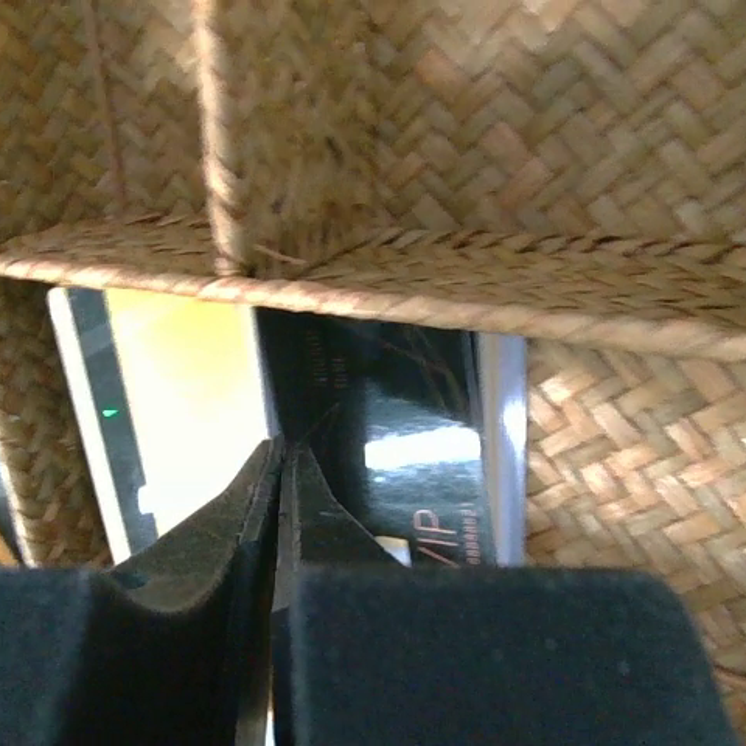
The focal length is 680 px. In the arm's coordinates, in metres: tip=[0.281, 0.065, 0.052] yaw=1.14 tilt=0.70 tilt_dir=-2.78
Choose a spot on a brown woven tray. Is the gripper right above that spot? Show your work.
Brown woven tray: at (623, 179)
Where the gripper would land: (337, 412)
Offset right in the picture ≈ 0.055 m
Offset up in the picture ≈ 0.058 m
Picture right, in the arm's axes = (cos(yaw), sin(yaw)) = (cos(1.14), sin(1.14)) = (0.418, 0.909)
Picture up, in the arm's axes = (-sin(yaw), cos(yaw)) = (-0.909, 0.418)
Move = offset right × picture right + offset up × picture up = 0.055 × (0.418, 0.909) + 0.058 × (-0.909, 0.418) = (-0.030, 0.074) m
New position = tip + move = (0.281, 0.065) + (-0.030, 0.074) = (0.251, 0.139) m
Length of the move = √((-0.030)² + 0.074²) = 0.080 m
Lined up (within 0.02 m)? 0.080 ≥ 0.02, so no
